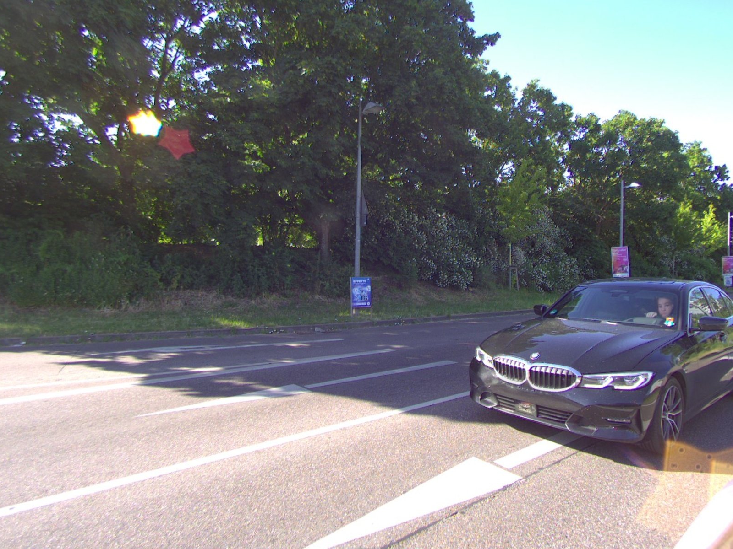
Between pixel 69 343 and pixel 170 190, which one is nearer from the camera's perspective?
pixel 69 343

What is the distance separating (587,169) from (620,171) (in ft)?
7.74

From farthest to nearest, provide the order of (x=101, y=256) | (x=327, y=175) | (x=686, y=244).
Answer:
(x=686, y=244) > (x=327, y=175) > (x=101, y=256)

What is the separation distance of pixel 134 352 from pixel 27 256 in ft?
25.4

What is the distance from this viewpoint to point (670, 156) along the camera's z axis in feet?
88.8

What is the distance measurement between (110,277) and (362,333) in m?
6.84

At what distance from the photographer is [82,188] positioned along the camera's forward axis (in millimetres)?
15524

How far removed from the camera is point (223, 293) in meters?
14.2

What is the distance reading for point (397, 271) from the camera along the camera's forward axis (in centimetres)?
1998

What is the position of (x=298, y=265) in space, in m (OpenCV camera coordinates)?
(-2.52, -0.35, 16.98)

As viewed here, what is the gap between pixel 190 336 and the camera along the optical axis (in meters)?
10.2

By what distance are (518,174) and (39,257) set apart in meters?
19.8

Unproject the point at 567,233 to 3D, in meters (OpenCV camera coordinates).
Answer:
(13.16, -2.57, 29.67)

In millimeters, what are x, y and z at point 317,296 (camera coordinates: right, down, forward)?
(-1669, 732, 15525)

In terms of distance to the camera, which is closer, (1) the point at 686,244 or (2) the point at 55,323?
(2) the point at 55,323

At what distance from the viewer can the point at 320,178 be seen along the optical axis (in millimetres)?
16372

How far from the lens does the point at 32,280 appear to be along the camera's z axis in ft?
37.7

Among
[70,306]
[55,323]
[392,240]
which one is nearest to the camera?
[55,323]

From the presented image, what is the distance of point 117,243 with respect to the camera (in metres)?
13.5

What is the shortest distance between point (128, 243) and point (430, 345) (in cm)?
970

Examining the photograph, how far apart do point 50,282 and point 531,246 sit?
2279 centimetres

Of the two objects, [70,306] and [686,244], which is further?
[686,244]

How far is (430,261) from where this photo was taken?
20015 mm
